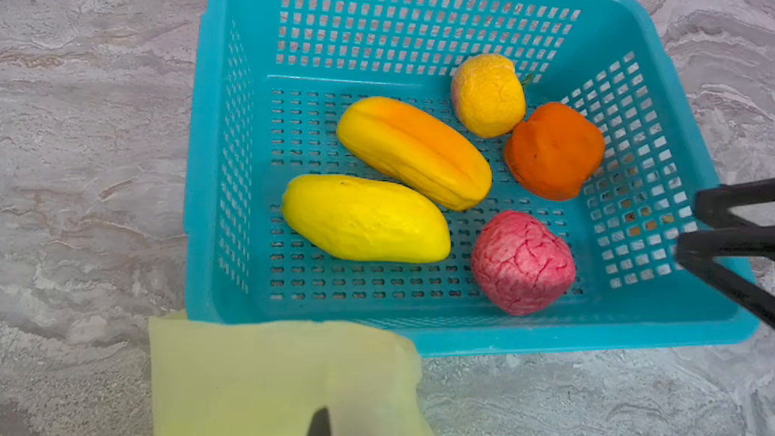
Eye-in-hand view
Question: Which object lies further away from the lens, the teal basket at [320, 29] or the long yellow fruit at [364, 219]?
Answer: The teal basket

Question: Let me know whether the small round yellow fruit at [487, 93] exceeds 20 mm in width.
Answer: Yes

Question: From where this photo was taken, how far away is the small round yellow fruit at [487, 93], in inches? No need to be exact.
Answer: About 16 in

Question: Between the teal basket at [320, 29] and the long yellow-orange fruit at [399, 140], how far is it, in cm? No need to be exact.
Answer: About 11 cm

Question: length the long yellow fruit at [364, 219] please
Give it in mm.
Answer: About 120 mm

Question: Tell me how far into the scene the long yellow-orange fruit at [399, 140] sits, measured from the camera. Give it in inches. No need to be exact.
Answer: About 15 in

